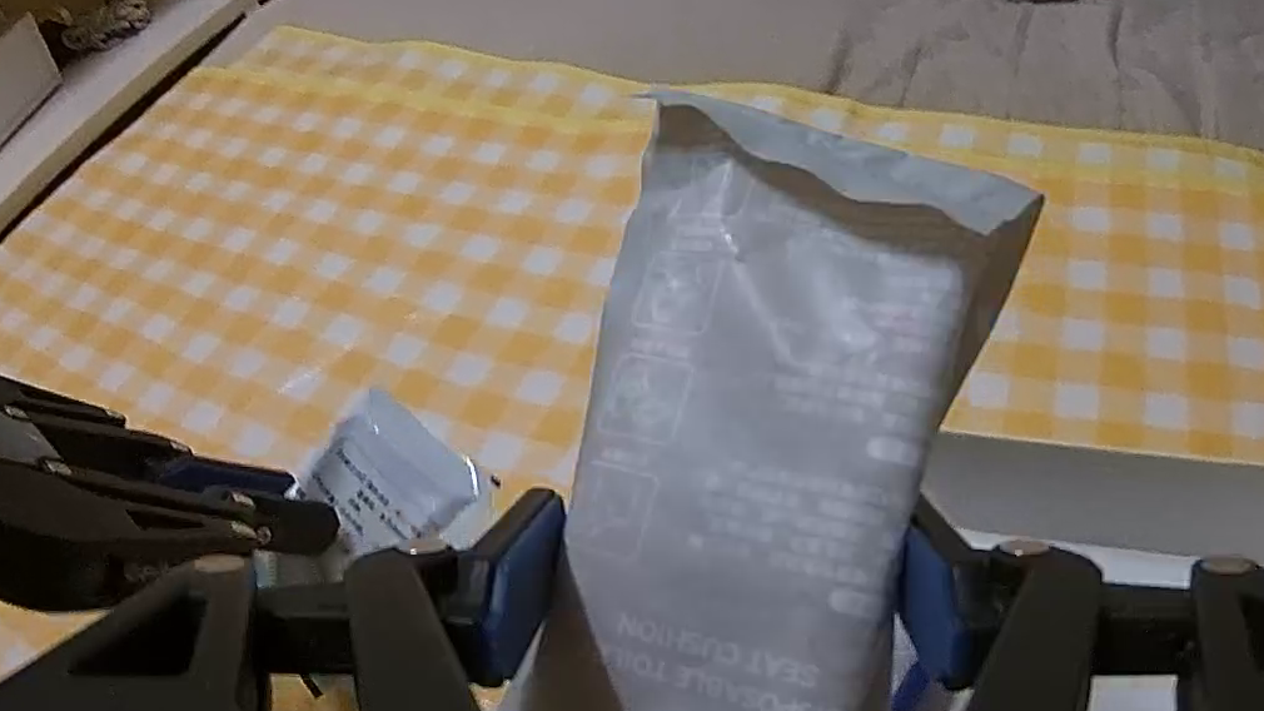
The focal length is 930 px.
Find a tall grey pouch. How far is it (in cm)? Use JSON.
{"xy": [804, 303], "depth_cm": 11.5}
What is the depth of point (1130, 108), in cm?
51.5
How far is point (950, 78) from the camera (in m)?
0.569
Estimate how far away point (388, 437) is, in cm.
28.5
